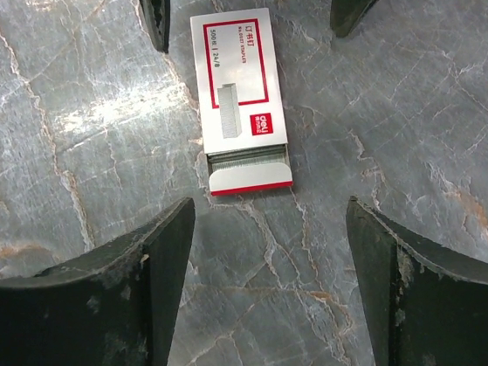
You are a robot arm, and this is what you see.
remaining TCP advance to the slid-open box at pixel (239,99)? Around 5 cm forward.
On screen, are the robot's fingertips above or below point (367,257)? In the picture, the robot's fingertips are above point (367,257).
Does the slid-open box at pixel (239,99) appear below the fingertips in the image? No.
